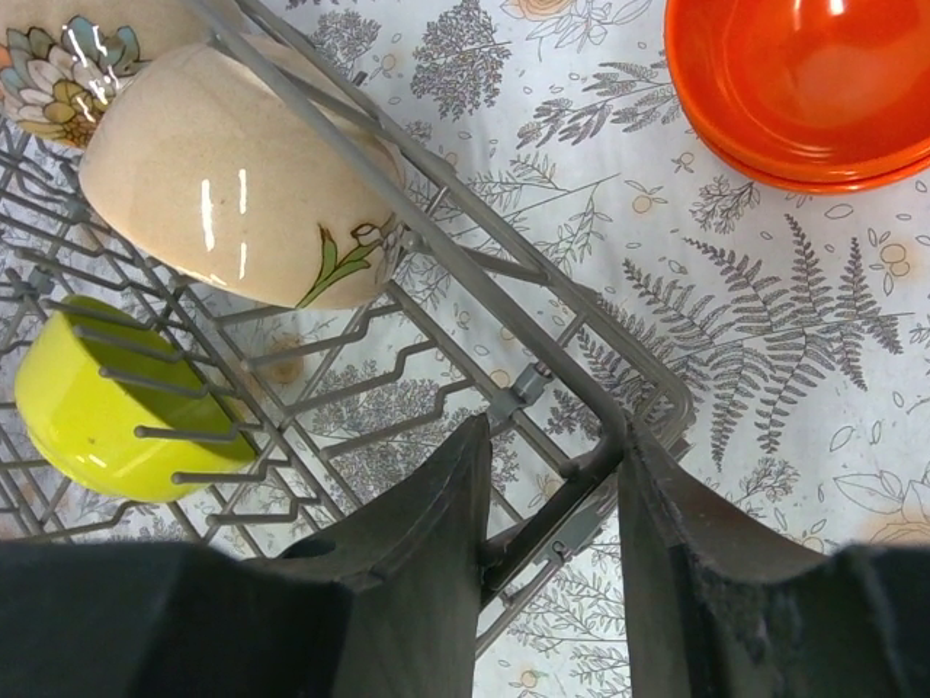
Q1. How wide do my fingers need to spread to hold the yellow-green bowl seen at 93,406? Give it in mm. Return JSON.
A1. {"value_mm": 70}

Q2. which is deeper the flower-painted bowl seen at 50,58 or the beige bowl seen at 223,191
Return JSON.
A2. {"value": "flower-painted bowl"}

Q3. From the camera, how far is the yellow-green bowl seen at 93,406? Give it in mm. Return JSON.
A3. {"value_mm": 265}

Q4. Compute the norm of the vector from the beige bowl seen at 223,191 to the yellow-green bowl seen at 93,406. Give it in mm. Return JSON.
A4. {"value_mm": 136}

